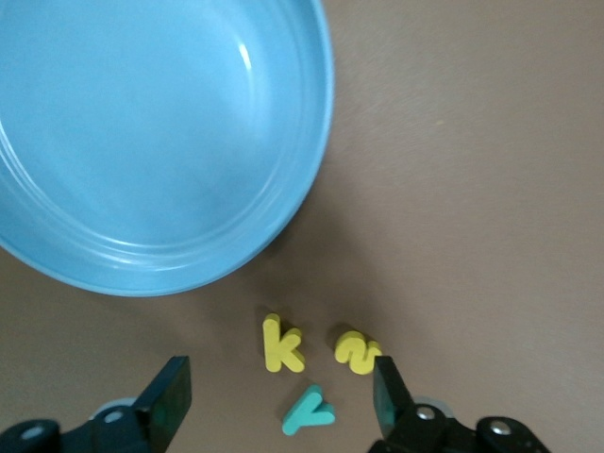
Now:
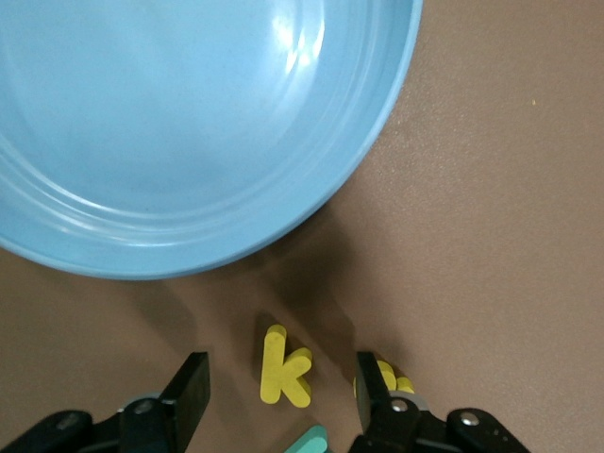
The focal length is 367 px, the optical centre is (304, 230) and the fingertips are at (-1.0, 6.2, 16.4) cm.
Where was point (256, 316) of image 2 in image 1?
[256, 307]
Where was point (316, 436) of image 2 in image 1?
[313, 392]
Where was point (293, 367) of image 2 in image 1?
[287, 343]
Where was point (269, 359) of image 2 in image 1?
[268, 339]
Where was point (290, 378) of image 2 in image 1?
[286, 352]
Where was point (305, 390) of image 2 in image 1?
[299, 359]
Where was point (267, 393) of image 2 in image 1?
[271, 364]
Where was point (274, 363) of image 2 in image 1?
[272, 342]
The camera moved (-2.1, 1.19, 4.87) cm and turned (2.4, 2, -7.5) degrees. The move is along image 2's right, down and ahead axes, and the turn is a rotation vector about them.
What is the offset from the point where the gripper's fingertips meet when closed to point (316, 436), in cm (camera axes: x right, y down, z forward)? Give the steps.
In image 1: (313, 392)
Lens distortion: small
Without the rotation = (313, 392) rotated by (-2.4, -2, 7.5) degrees = (278, 410)
Shift in x = 278 − 316 = -38 px
Pixels from centre = 278 − 304 = -26 px
Depth = (focal length × move right − pixels from centre × move ahead) ÷ shift = (367 × (-2.1) − (-26) × 4.87) ÷ (-38) = (-770.7 − (-126.62)) ÷ (-38) = -644.08 ÷ (-38) = 16.9 cm
Right of the camera = (x − centre x) × depth ÷ focal length = (316 − 304) × 16.9 ÷ 367 = 0.6 cm
Down from the camera = (y − centre y) × depth ÷ focal length = (436 − 230) × 16.9 ÷ 367 = 9.5 cm
From the fingertips = (right, down, depth) − fingertips = (0.6, 9.5, 16.9) − (-1.0, 6.2, 16.4) = (1.6, 3.3, 0.5) cm
Would closing now pinch that exact spot? no
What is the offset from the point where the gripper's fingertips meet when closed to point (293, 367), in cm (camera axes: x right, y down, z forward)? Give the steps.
In image 1: (287, 343)
Lens distortion: small
Without the rotation = (287, 343) rotated by (-2.4, -2, 7.5) degrees = (258, 356)
Shift in x = 258 − 293 = -35 px
Pixels from centre = 258 − 304 = -46 px
Depth = (focal length × move right − pixels from centre × move ahead) ÷ shift = (367 × (-2.1) − (-46) × 4.87) ÷ (-35) = (-770.7 − (-224.02)) ÷ (-35) = -546.68 ÷ (-35) = 15.6 cm
Right of the camera = (x − centre x) × depth ÷ focal length = (293 − 304) × 15.6 ÷ 367 = -0.5 cm
Down from the camera = (y − centre y) × depth ÷ focal length = (367 − 230) × 15.6 ÷ 367 = 5.8 cm
From the fingertips = (right, down, depth) − fingertips = (-0.5, 5.8, 15.6) − (-1.0, 6.2, 16.4) = (0.5, -0.4, -0.8) cm
Would closing now pinch that exact spot? yes
